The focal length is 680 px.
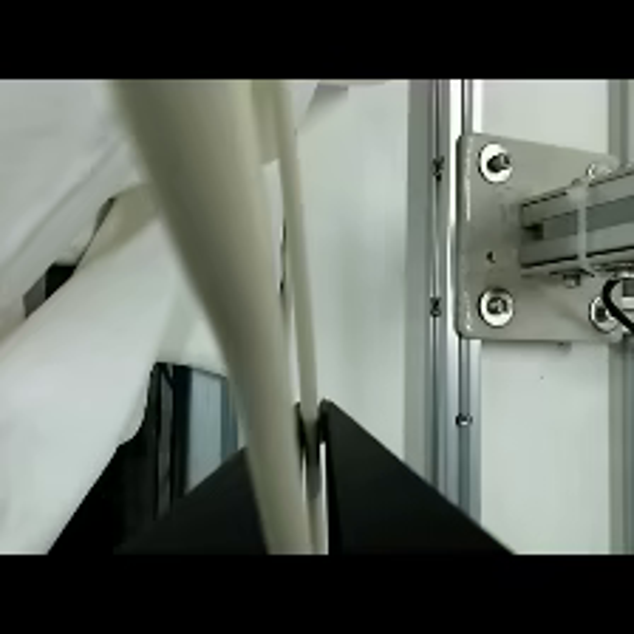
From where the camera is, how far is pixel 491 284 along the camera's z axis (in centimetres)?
33.5

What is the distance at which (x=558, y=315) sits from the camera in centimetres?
35.0

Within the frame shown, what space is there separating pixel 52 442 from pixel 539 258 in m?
0.23

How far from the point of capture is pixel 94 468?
259 millimetres

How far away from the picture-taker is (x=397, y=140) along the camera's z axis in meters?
0.34

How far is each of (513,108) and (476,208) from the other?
0.07m

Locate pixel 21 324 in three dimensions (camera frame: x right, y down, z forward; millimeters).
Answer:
(-107, -1, 265)

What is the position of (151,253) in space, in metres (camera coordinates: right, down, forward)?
(-0.061, -0.031, 0.285)

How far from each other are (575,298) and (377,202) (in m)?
0.12

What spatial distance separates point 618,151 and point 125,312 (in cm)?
29.5

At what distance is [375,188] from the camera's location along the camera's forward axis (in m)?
0.33

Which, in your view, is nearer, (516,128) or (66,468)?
(66,468)

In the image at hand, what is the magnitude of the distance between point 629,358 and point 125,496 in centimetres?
28.6

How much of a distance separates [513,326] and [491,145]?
91 mm

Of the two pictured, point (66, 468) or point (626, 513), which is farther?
point (626, 513)

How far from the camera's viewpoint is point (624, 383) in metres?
0.39

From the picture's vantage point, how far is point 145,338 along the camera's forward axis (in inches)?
11.15

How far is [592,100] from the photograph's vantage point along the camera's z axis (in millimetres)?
385

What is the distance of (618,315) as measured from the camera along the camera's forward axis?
1.110ft

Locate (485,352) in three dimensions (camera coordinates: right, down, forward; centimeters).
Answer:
(9.8, 1.3, 35.2)
